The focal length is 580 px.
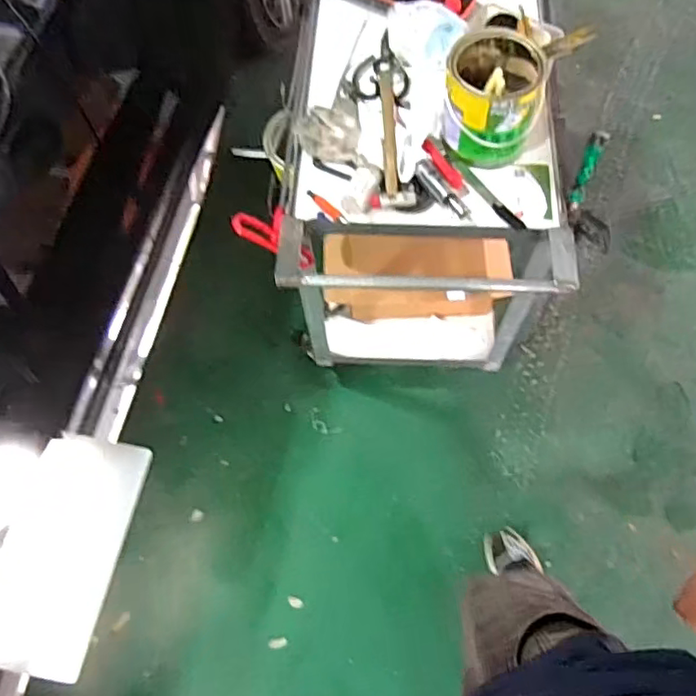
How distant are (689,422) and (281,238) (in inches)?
46.41

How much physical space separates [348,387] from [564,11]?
1.79m

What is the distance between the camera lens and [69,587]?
3.423ft

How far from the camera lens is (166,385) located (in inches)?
62.35

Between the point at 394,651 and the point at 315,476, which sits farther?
the point at 315,476

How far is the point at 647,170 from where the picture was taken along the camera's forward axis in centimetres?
187.6

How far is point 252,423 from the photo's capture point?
156.4 centimetres

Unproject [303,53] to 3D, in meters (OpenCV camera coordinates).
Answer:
(-0.083, -0.573, 1.161)

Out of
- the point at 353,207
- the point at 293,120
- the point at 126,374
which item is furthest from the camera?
the point at 126,374

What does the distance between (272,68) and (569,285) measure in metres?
1.39

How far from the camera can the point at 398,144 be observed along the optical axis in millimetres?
1017

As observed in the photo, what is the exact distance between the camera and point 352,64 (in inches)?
44.44

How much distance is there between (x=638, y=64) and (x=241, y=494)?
6.490ft

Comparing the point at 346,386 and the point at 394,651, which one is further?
the point at 346,386

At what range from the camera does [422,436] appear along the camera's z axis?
4.925 feet

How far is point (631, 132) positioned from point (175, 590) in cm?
198.7

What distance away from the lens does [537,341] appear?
1.59 m

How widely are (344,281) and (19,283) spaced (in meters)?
0.75

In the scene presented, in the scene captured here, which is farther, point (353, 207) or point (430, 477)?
point (430, 477)

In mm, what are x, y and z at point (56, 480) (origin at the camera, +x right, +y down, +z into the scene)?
(-522, 242, 1088)

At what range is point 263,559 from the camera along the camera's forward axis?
140.9 cm

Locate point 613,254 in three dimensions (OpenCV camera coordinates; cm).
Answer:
(77.2, -26.9, 162.3)

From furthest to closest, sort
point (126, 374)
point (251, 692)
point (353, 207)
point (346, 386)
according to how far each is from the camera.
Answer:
point (346, 386) → point (126, 374) → point (251, 692) → point (353, 207)
